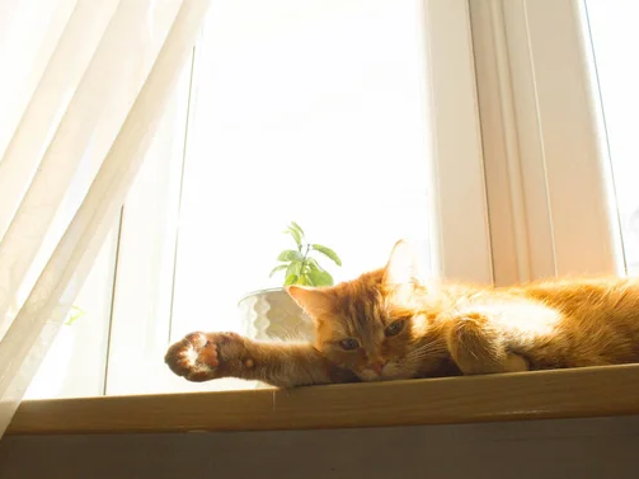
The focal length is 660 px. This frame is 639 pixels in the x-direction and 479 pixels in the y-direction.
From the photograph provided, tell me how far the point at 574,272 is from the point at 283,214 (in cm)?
59

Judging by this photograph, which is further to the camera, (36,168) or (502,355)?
(36,168)

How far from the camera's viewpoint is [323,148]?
141 cm

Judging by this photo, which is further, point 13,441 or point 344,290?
point 13,441

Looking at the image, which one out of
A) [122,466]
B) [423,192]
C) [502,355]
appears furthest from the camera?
[423,192]

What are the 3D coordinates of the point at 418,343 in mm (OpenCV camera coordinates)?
(117, 123, 783)

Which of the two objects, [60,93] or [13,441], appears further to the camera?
[13,441]

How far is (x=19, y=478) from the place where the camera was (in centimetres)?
107

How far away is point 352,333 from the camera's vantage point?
2.66 ft

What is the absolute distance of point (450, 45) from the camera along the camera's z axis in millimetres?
1262

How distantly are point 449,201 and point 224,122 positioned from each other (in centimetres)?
60

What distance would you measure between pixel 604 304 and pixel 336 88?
834mm

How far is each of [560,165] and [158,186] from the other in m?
0.83

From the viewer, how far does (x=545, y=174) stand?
3.73ft

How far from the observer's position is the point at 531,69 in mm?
1192

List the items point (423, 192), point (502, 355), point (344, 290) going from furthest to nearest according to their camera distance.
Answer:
point (423, 192), point (344, 290), point (502, 355)

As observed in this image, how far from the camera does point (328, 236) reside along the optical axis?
1341 mm

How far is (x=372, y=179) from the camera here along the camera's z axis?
4.42 ft

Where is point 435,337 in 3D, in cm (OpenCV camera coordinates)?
(14, 12, 78)

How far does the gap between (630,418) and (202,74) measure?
115 centimetres

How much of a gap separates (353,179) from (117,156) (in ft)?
1.98

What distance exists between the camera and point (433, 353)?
0.77 metres

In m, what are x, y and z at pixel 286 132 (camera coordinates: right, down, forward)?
(-0.07, -0.24, 1.46)
